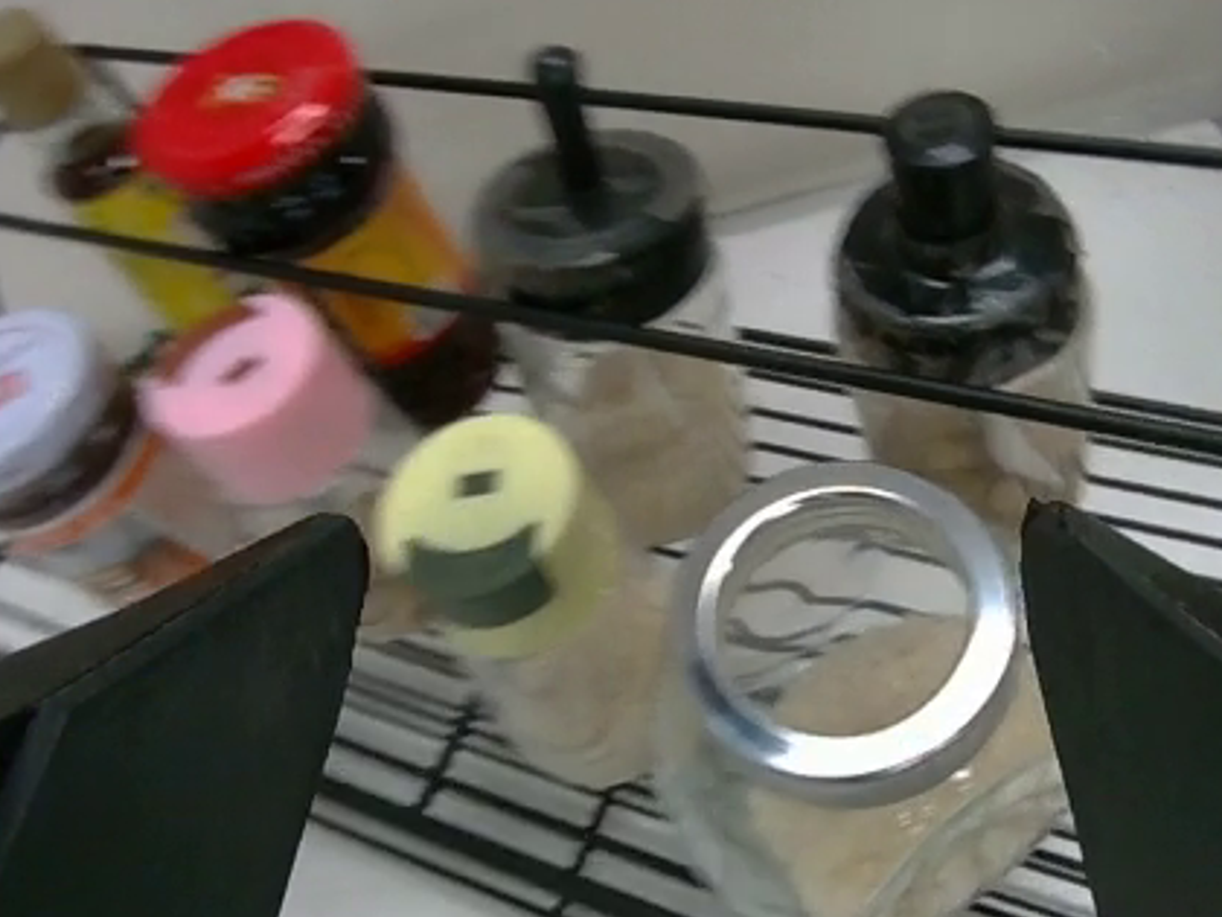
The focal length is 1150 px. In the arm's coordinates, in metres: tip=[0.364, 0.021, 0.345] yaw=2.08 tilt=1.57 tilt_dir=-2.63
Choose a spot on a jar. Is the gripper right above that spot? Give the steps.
Jar: pixel (856, 769)
Going straight down, the gripper lands at: (803, 759)
Gap right in the picture ≈ 0.009 m
Gap up in the picture ≈ -0.003 m
Picture right, in the arm's axes = (cos(yaw), sin(yaw)) = (cos(2.08), sin(2.08)) = (-0.487, 0.873)
Picture up, in the arm's axes = (-sin(yaw), cos(yaw)) = (-0.873, -0.487)
Move = gap right × picture right + gap up × picture up = 0.009 × (-0.487, 0.873) + (-0.003) × (-0.873, -0.487) = (-0.002, 0.009) m
Target = tip + move = (0.364, 0.021) + (-0.002, 0.009) = (0.362, 0.030) m
Distance to move = √((-0.002)² + 0.009²) = 0.009 m
Lined up (within 0.02 m)? 0.009 < 0.02, so yes
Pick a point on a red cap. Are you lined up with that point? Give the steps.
Red cap: pixel (263, 97)
Going straight down, the gripper lands at: (803, 759)
Gap right in the picture ≈ -0.134 m
Gap up in the picture ≈ 0.179 m
Picture right, in the arm's axes = (cos(yaw), sin(yaw)) = (cos(2.08), sin(2.08)) = (-0.487, 0.873)
Picture up, in the arm's axes = (-sin(yaw), cos(yaw)) = (-0.873, -0.487)
Move = gap right × picture right + gap up × picture up = -0.134 × (-0.487, 0.873) + 0.179 × (-0.873, -0.487) = (-0.091, -0.204) m
Target = tip + move = (0.364, 0.021) + (-0.091, -0.204) = (0.273, -0.183) m
Distance to move = √((-0.091)² + (-0.204)²) = 0.223 m
Lined up (within 0.02 m)? 0.223 ≥ 0.02, so no
